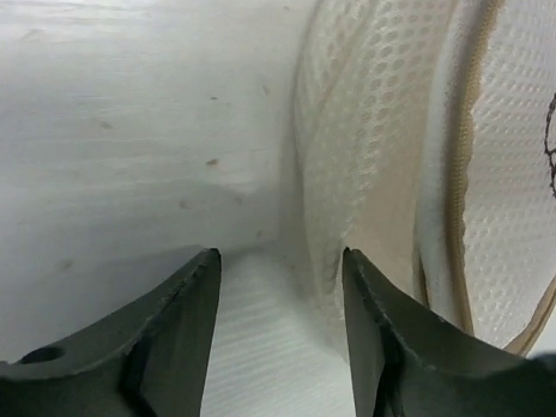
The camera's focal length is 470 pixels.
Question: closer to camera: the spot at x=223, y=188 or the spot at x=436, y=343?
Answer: spot at x=436, y=343

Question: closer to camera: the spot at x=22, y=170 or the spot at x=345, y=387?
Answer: spot at x=22, y=170

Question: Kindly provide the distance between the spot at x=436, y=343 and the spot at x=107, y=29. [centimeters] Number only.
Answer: 11.0

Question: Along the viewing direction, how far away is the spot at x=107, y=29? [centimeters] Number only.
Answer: 12.3

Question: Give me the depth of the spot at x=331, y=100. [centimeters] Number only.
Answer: 13.9

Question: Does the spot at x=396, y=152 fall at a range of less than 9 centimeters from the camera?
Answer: no

